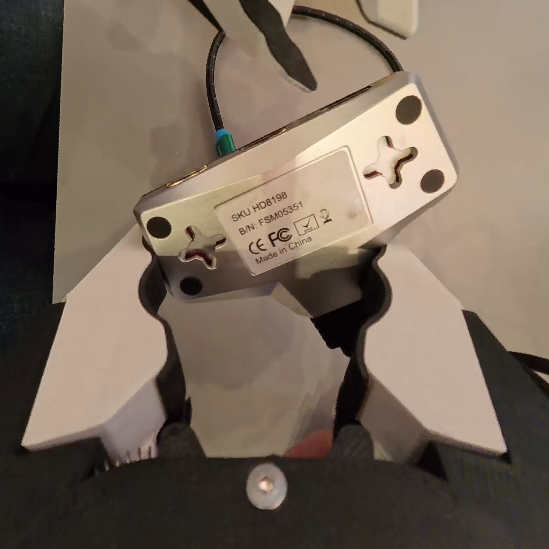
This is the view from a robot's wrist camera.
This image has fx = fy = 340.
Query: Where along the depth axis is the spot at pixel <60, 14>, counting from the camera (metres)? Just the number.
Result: 0.304
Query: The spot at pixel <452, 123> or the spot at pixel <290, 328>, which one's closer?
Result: spot at pixel <290, 328>
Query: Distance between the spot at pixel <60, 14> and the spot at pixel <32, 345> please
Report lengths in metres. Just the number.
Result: 0.381
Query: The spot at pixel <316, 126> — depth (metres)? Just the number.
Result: 0.094
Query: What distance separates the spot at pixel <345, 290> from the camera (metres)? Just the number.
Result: 0.117
